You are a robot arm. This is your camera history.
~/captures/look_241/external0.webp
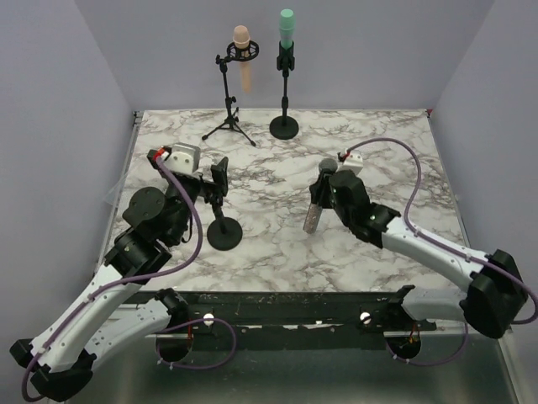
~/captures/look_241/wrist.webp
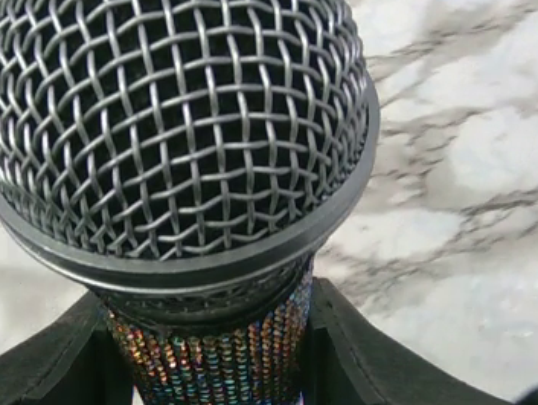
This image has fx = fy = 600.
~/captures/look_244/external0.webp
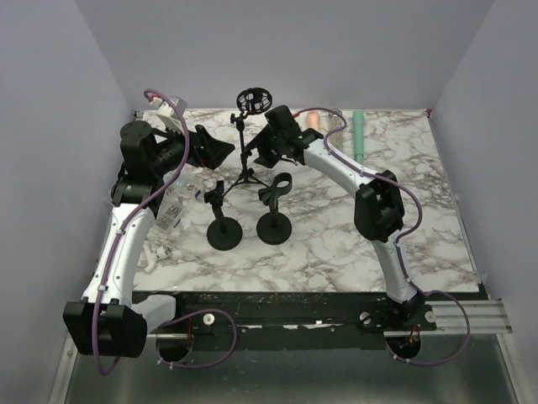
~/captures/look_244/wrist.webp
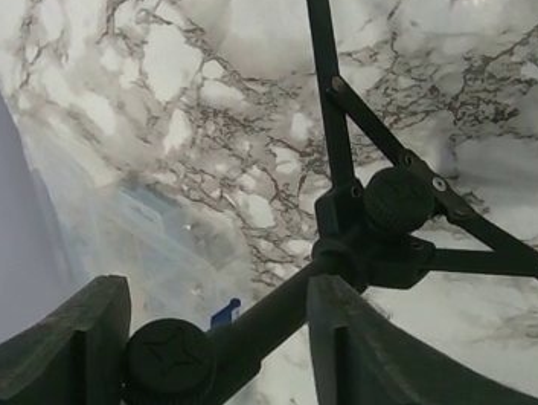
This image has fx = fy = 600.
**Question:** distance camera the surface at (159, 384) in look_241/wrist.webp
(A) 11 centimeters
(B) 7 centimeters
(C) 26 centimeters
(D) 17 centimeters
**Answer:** (A)

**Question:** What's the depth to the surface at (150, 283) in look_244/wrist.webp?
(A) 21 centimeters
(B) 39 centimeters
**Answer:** (B)

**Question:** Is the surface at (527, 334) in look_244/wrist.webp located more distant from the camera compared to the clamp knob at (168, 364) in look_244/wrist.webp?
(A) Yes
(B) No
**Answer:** (A)

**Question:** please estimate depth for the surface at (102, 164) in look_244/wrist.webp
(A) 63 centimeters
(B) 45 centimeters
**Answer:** (B)

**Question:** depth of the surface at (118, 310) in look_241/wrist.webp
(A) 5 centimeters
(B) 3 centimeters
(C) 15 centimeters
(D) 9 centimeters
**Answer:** (D)

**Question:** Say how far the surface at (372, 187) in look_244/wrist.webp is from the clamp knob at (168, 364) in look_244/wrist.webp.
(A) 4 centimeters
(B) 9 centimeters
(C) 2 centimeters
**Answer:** (B)

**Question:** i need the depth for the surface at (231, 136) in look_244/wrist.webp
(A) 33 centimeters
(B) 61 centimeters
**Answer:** (A)

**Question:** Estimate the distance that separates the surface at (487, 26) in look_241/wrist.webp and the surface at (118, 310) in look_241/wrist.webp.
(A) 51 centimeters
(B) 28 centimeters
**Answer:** (B)

